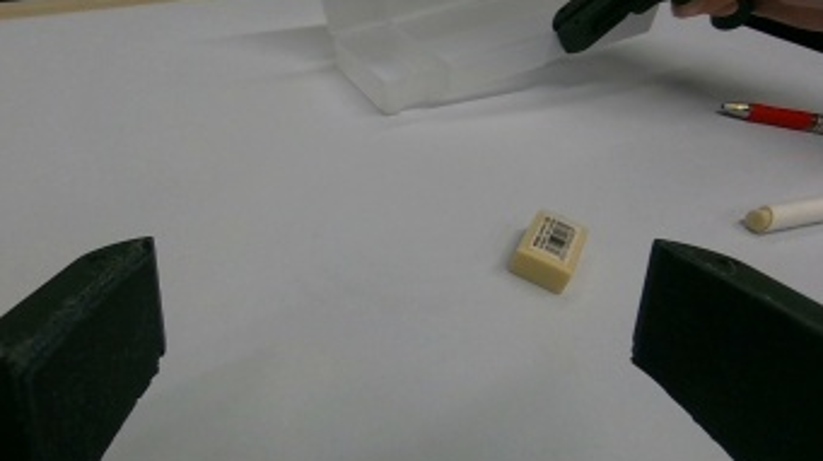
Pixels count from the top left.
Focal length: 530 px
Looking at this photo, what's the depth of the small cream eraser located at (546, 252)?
0.209 meters.

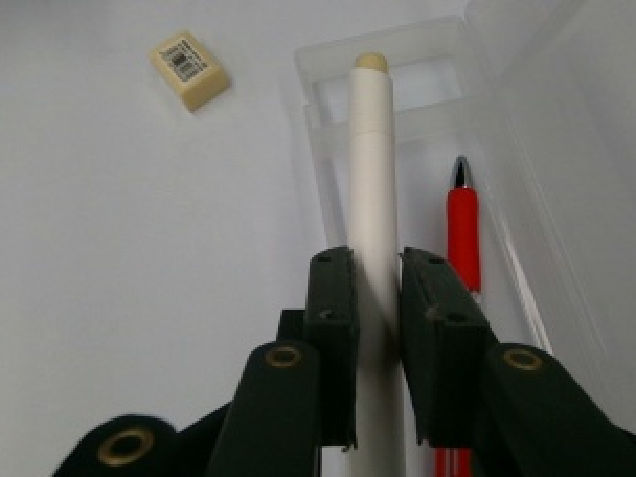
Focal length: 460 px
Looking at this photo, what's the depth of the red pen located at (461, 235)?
0.158 meters.

